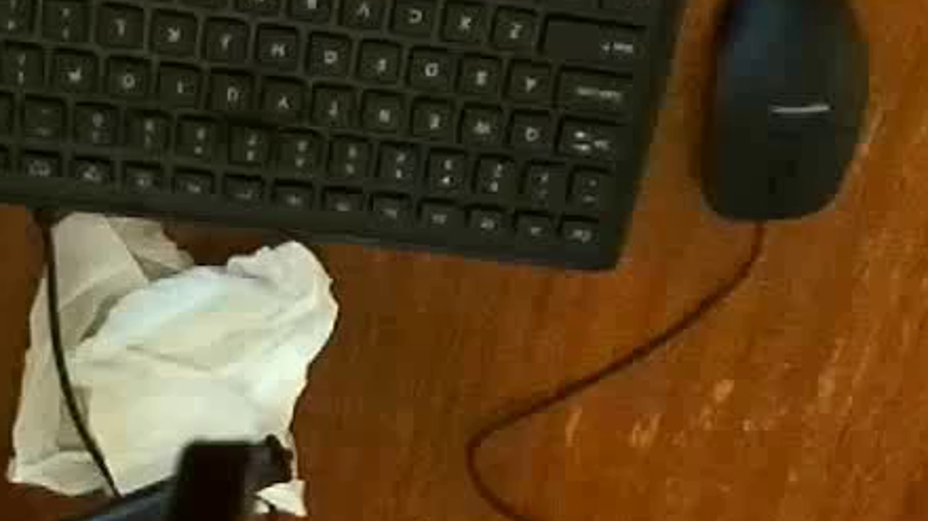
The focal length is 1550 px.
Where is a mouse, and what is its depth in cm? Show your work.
Location: (783, 85)
Opposite edges: (708, 82), (868, 92)
Size in the image = √((868 - 708)² + (92 - 82)²) = 160 px
Real size ≈ 6.2 cm
Distance from the camera = focal length × real size / size in the image = 1550 × 6.2 / 160 = 60.1 cm
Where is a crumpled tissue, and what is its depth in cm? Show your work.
Location: (192, 355)
Opposite edges: (30, 346), (303, 388)
Size in the image = √((303 - 30)² + (388 - 346)²) = 276 px
Real size ≈ 11.2 cm
Distance from the camera = focal length × real size / size in the image = 1550 × 11.2 / 276 = 62.9 cm
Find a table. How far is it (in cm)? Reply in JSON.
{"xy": [914, 475], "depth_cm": 73.0}
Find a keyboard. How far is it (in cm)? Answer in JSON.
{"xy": [20, 1], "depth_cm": 54.4}
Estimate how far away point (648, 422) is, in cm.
69.5
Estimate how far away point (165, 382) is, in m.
0.63
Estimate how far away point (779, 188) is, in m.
0.62
